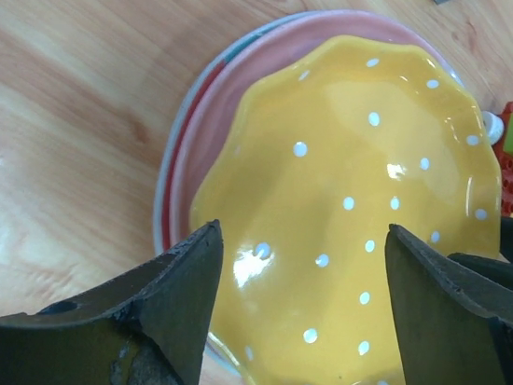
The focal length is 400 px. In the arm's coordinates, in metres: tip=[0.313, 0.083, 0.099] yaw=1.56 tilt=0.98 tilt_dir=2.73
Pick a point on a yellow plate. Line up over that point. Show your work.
Yellow plate: at (356, 153)
Where the gripper would land: (260, 220)
Error right in the image ≈ 0.054 m
Error up in the image ≈ 0.033 m
Image right, in the arm's axes = (cos(yaw), sin(yaw)) = (cos(1.56), sin(1.56)) = (0.011, 1.000)
Image up, in the arm's axes = (-sin(yaw), cos(yaw)) = (-1.000, 0.011)
Move = error right × image right + error up × image up = 0.054 × (0.011, 1.000) + 0.033 × (-1.000, 0.011) = (-0.032, 0.054) m
Target = tip + move = (0.313, 0.083) + (-0.032, 0.054) = (0.281, 0.137) m
Length of the move = √((-0.032)² + 0.054²) = 0.063 m
Lined up before the move (within 0.02 m)? 0.063 ≥ 0.02, so no
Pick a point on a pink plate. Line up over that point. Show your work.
Pink plate: at (296, 36)
Where the gripper would land: (260, 220)
Error right in the image ≈ 0.017 m
Error up in the image ≈ 0.086 m
Image right, in the arm's axes = (cos(yaw), sin(yaw)) = (cos(1.56), sin(1.56)) = (0.011, 1.000)
Image up, in the arm's axes = (-sin(yaw), cos(yaw)) = (-1.000, 0.011)
Move = error right × image right + error up × image up = 0.017 × (0.011, 1.000) + 0.086 × (-1.000, 0.011) = (-0.086, 0.018) m
Target = tip + move = (0.313, 0.083) + (-0.086, 0.018) = (0.227, 0.101) m
Length of the move = √((-0.086)² + 0.018²) = 0.088 m
Lined up before the move (within 0.02 m)? 0.088 ≥ 0.02, so no
